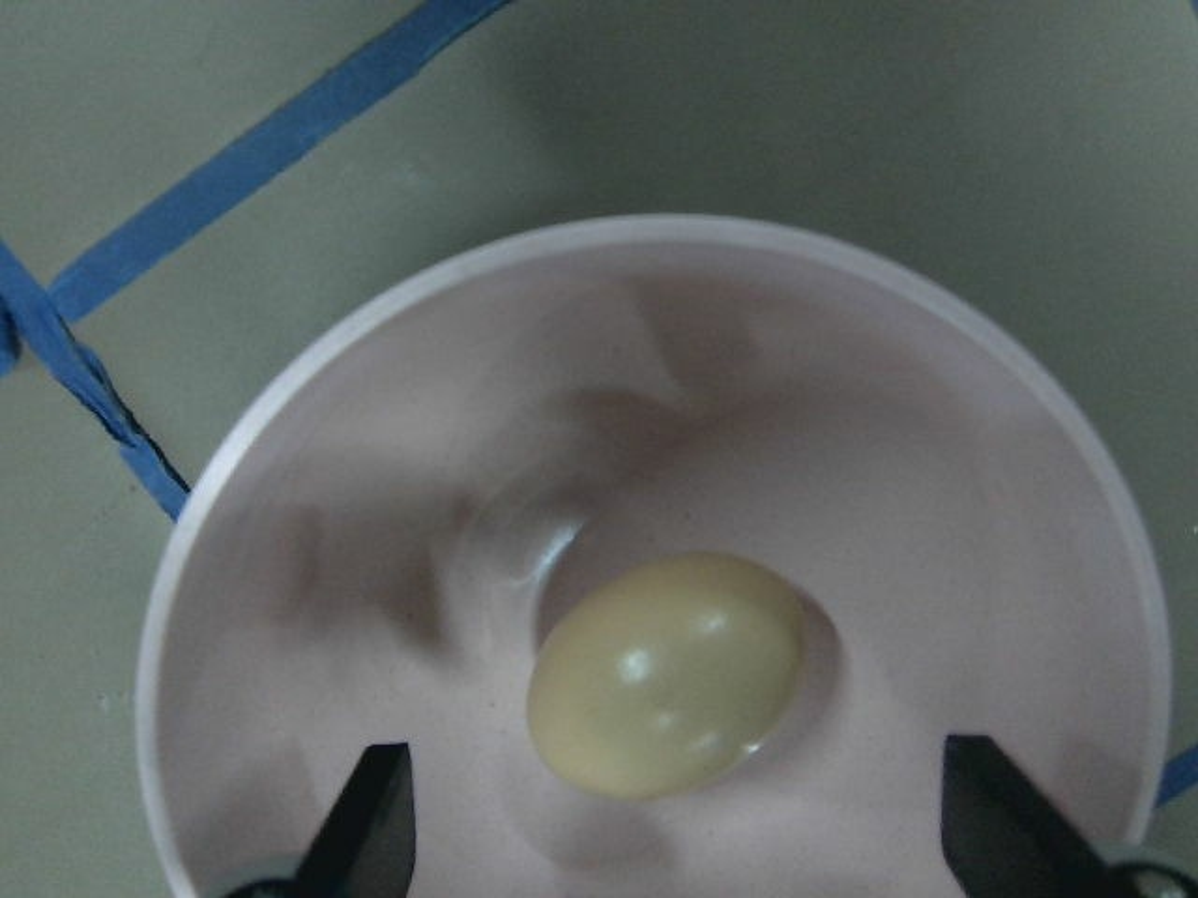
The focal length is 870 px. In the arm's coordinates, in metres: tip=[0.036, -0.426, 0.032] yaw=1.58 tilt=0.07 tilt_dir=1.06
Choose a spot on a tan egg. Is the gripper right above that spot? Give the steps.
Tan egg: at (669, 672)
Going straight down, the gripper lands at: (670, 758)
Gap right in the image ≈ 0.000 m
Gap up in the image ≈ 0.016 m
Image right, in the arm's axes = (cos(yaw), sin(yaw)) = (cos(1.58), sin(1.58)) = (-0.009, 1.000)
Image up, in the arm's axes = (-sin(yaw), cos(yaw)) = (-1.000, -0.009)
Move = gap right × image right + gap up × image up = 0.000 × (-0.009, 1.000) + 0.016 × (-1.000, -0.009) = (-0.016, 0.000) m
Target = tip + move = (0.036, -0.426) + (-0.016, 0.000) = (0.020, -0.426) m
Distance to move = √((-0.016)² + 0.000²) = 0.016 m
Lined up (within 0.02 m)? 0.016 < 0.02, so yes
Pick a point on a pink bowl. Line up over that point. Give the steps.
Pink bowl: at (373, 468)
Going straight down, the gripper lands at: (670, 758)
Gap right in the image ≈ -0.050 m
Gap up in the image ≈ 0.056 m
Image right, in the arm's axes = (cos(yaw), sin(yaw)) = (cos(1.58), sin(1.58)) = (-0.009, 1.000)
Image up, in the arm's axes = (-sin(yaw), cos(yaw)) = (-1.000, -0.009)
Move = gap right × image right + gap up × image up = -0.050 × (-0.009, 1.000) + 0.056 × (-1.000, -0.009) = (-0.056, -0.051) m
Target = tip + move = (0.036, -0.426) + (-0.056, -0.051) = (-0.020, -0.477) m
Distance to move = √((-0.056)² + (-0.051)²) = 0.076 m
Lined up before the move (within 0.02 m)? 0.076 ≥ 0.02, so no
